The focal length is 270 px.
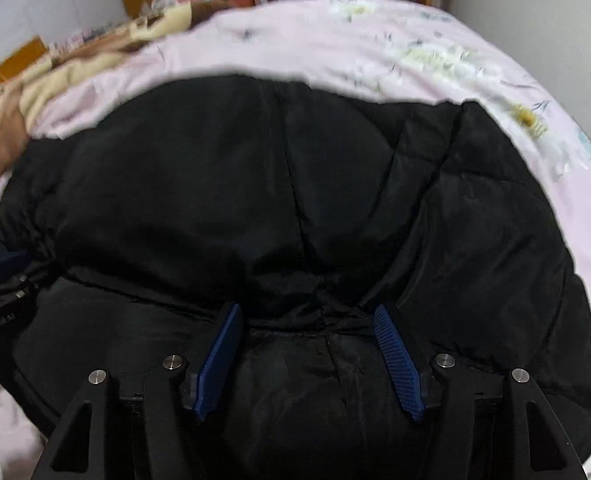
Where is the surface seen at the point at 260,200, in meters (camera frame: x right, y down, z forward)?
(-0.015, -0.017, 0.117)

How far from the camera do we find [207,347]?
77 millimetres

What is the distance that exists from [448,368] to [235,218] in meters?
0.097

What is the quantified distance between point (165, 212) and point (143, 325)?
0.167 feet

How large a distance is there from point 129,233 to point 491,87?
0.409m

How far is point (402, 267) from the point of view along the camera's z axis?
4.52 inches

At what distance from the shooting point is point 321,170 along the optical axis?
12.2cm

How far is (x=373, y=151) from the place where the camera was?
128 millimetres

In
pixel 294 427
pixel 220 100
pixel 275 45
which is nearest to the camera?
pixel 294 427

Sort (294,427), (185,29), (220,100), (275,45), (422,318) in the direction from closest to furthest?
1. (294,427)
2. (422,318)
3. (220,100)
4. (275,45)
5. (185,29)

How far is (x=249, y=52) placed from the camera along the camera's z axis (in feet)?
1.382

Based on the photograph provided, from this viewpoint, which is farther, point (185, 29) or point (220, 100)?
point (185, 29)

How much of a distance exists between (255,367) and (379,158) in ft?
0.363

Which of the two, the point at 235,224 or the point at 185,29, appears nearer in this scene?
the point at 235,224

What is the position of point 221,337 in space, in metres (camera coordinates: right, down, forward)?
(-0.024, 0.032, 0.083)

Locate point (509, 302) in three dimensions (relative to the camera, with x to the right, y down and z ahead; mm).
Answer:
(99, 29, 96)

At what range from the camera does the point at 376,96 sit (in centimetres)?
29.5

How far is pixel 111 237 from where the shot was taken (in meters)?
0.108

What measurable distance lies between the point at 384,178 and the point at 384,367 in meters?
0.085

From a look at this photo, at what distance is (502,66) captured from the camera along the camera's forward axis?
0.902 feet

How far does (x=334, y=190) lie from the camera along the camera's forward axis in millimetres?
120

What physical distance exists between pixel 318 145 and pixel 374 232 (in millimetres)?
50

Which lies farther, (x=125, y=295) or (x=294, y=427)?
(x=125, y=295)
